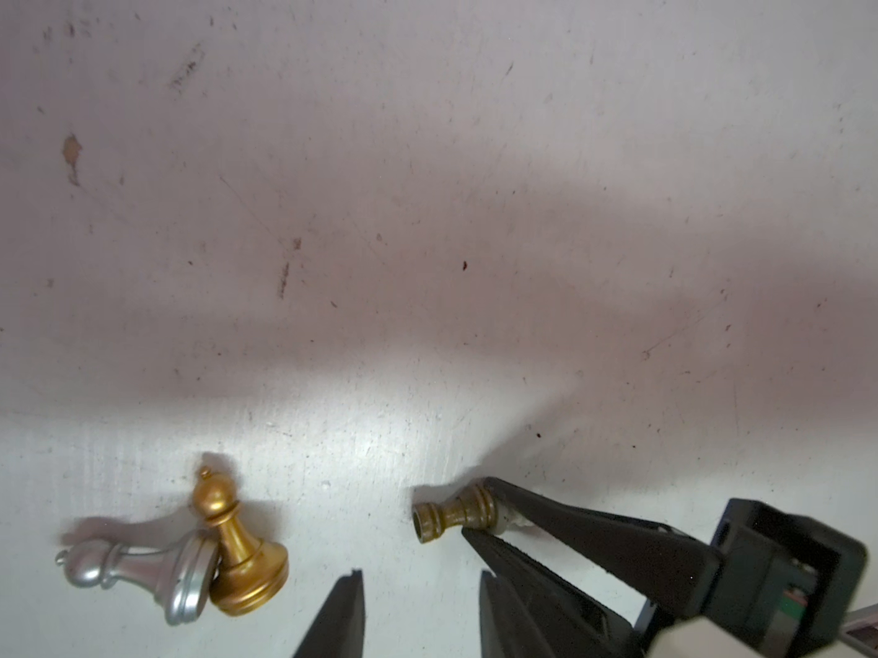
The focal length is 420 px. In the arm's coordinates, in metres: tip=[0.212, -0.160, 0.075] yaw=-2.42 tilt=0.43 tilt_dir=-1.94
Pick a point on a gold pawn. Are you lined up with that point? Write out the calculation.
Gold pawn: at (253, 561)
Where the gripper would land: (352, 466)
Error right in the image ~ -0.036 m
Error up in the image ~ -0.019 m
Image right, in the arm's axes = (cos(yaw), sin(yaw)) = (cos(-2.42), sin(-2.42)) = (-0.751, -0.661)
Image up, in the arm's axes = (-sin(yaw), cos(yaw)) = (0.661, -0.751)
Move = error right * image right + error up * image up = -0.036 * (-0.751, -0.661) + (-0.019) * (0.661, -0.751) = (0.014, 0.038) m
Target = tip + move = (0.212, -0.160) + (0.014, 0.038) = (0.226, -0.122) m
Length of the move = sqrt(0.014**2 + 0.038**2) = 0.040 m
Lined up (within 0.02 m)? 0.040 >= 0.02, so no
